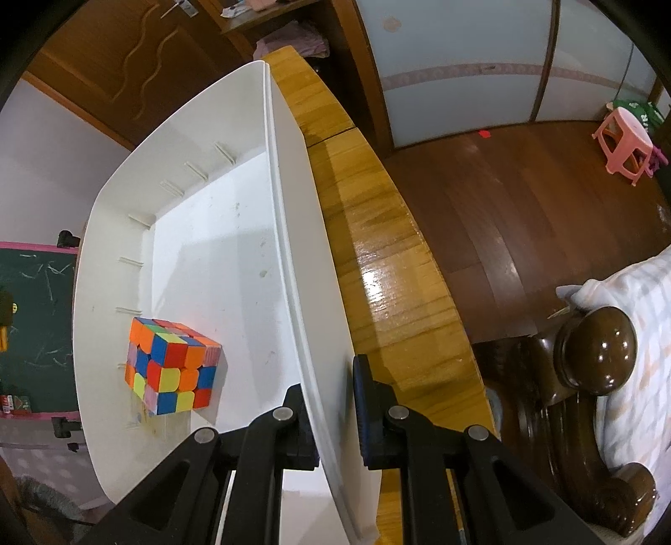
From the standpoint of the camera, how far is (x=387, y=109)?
2.277ft

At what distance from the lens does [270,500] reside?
45 mm

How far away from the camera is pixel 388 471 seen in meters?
0.134

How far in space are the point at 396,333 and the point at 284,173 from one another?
10.6 cm

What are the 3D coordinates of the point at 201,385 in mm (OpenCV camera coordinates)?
(-103, 67, 166)

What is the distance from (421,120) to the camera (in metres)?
0.757

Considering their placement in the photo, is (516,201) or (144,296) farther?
(516,201)

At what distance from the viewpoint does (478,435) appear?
62 millimetres

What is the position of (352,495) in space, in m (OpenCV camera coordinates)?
(0.005, 0.067, 0.068)

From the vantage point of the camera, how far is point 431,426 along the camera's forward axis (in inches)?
2.76

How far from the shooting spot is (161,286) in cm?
22.0

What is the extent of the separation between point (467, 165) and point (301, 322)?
1018 mm

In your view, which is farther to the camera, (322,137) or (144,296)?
(144,296)

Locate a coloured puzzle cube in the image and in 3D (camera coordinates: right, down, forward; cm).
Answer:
(172,365), at (-10.7, 4.4, 13.7)

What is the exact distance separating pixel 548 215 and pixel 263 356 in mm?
1027

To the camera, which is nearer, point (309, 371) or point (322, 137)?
point (309, 371)

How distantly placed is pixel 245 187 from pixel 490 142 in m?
1.062

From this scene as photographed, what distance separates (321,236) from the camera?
5.68 inches

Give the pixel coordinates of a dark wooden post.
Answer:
[596,352]

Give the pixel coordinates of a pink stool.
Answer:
(625, 147)
